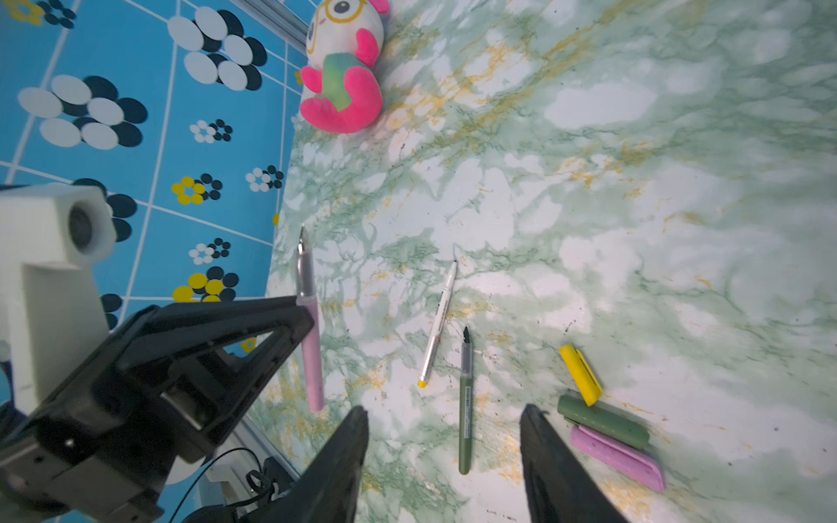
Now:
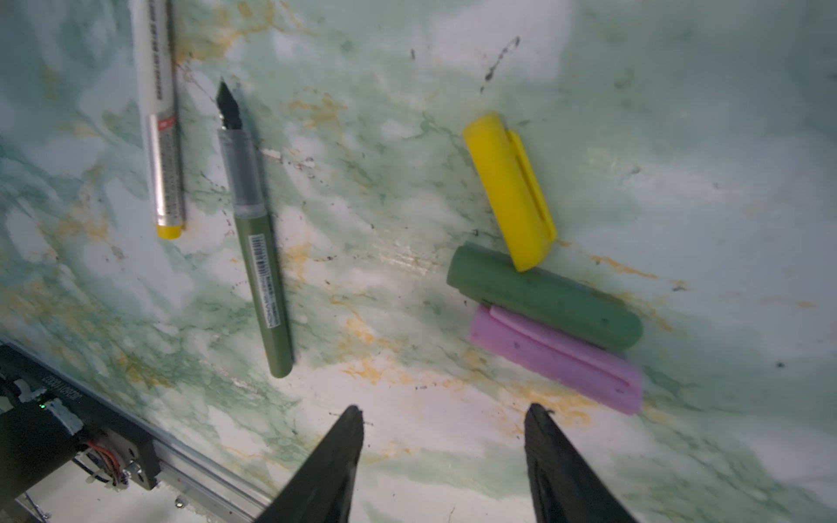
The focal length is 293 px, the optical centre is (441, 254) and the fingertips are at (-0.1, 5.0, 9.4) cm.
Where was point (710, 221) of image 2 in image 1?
[664, 387]
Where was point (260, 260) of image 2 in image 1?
[467, 399]
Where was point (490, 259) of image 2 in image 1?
[575, 401]
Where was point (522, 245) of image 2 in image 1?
[588, 395]
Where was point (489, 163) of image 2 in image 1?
[569, 361]
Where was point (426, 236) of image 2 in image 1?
[545, 390]
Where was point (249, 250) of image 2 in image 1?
[463, 394]
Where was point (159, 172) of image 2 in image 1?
[428, 357]
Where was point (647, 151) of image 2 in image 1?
[630, 359]
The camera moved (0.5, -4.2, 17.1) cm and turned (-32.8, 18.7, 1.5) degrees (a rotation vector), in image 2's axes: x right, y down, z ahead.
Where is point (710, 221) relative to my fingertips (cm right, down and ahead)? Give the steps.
In image 1: (664, 387)
Lens distortion: small
With the camera's turn undone = (664, 387) rotated by (32.8, -18.7, -1.5) degrees = (530, 200)
Shift in x = 530 - 710 = -180 px
Pixels from centre = 530 - 441 = 89 px
Depth = (focal length * move right - pixels from centre * move ahead) / shift = (293 * 0.5 - 89 * 17.1) / (-180) = (146.5 - 1521.9) / (-180) = -1375.4 / (-180) = 7.6 cm
Right of the camera = (x - centre x) * depth / focal length = (710 - 441) * 7.6 / 293 = 7.0 cm
Down from the camera = (y - centre y) * depth / focal length = (221 - 254) * 7.6 / 293 = -0.9 cm
Offset = (right, down, depth) - fingertips = (7.0, -0.9, 7.6) - (-0.1, 5.0, 9.4) = (7.1, -5.9, -1.8) cm
Between the fingers? no
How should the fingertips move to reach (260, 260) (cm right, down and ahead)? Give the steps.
In image 1: (467, 399)
Lens distortion: small
With the camera's turn undone = (467, 399) rotated by (32.8, -18.7, -1.5) degrees = (371, 221)
Shift in x = 371 - 260 = 111 px
Pixels from centre = 371 - 441 = -70 px
Depth = (focal length * move right - pixels from centre * move ahead) / shift = (293 * 0.5 - (-70) * 17.1) / 111 = (146.5 - (-1197)) / 111 = 1343.5 / 111 = 12.1 cm
Right of the camera ≈ -7.6 cm
Down from the camera ≈ 0.2 cm
Offset = (right, down, depth) - fingertips = (-7.6, 0.2, 12.1) - (-0.1, 5.0, 9.4) = (-7.5, -4.8, 2.7) cm
Between the fingers? no
